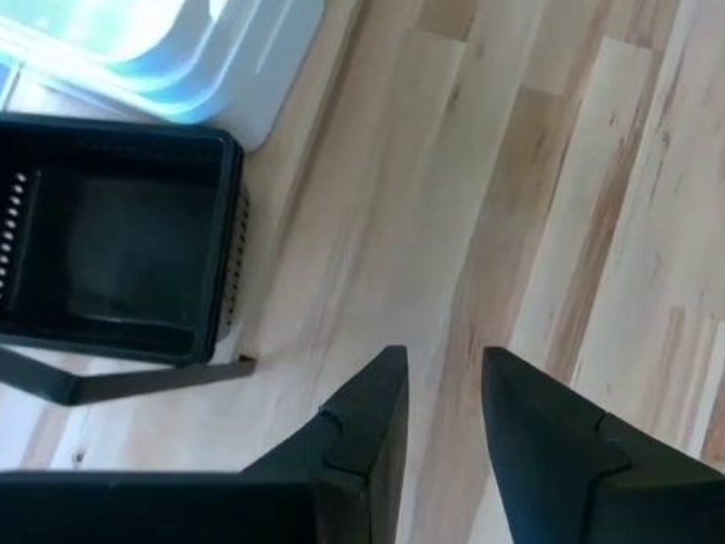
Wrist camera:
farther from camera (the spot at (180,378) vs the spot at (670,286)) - The spot at (670,286)
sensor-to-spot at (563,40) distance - 13.8 inches
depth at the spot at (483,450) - 12.7 inches
